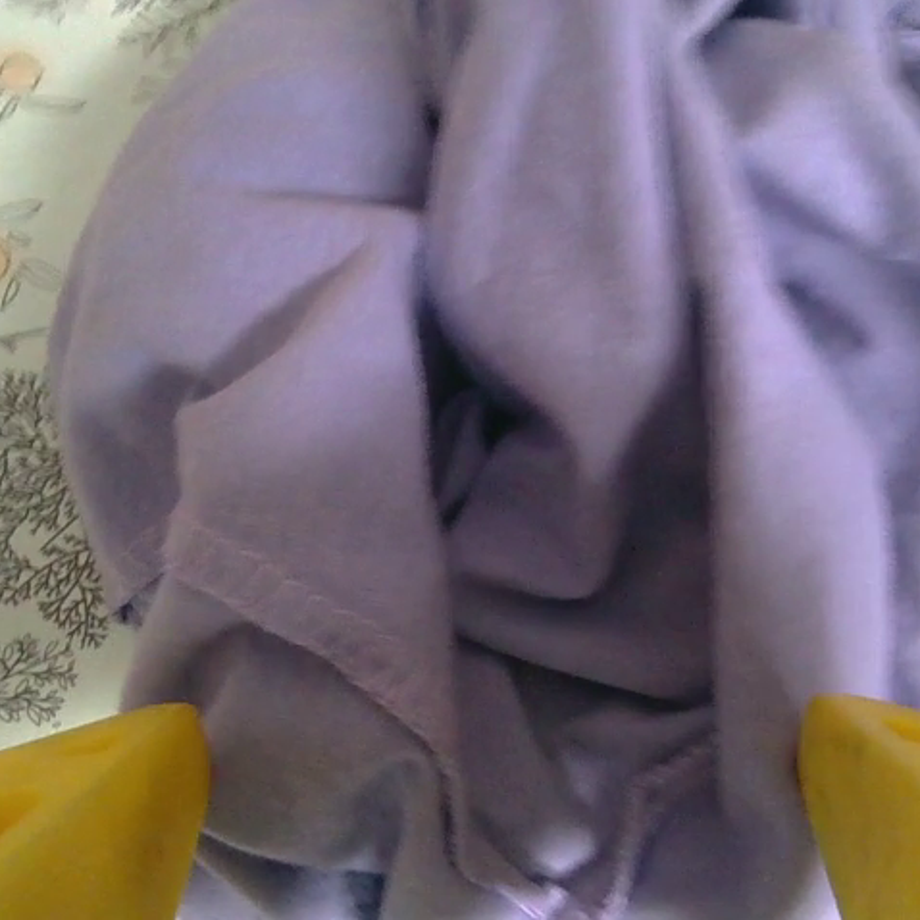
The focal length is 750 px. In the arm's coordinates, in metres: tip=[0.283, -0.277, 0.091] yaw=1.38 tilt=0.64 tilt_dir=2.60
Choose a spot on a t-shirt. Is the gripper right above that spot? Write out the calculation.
T-shirt: at (597, 382)
Spot straight below the gripper: (467, 704)
Error right in the picture ~ 0.016 m
Error up in the picture ~ 0.047 m
Picture right, in the arm's axes = (cos(yaw), sin(yaw)) = (cos(1.38), sin(1.38)) = (0.190, 0.982)
Picture up, in the arm's axes = (-sin(yaw), cos(yaw)) = (-0.982, 0.190)
Move = error right * picture right + error up * picture up = 0.016 * (0.190, 0.982) + 0.047 * (-0.982, 0.190) = (-0.043, 0.025) m
New position = tip + move = (0.283, -0.277) + (-0.043, 0.025) = (0.240, -0.252) m
Length of the move = sqrt((-0.043)**2 + 0.025**2) = 0.050 m
Lined up (within 0.02 m)? 0.050 >= 0.02, so no
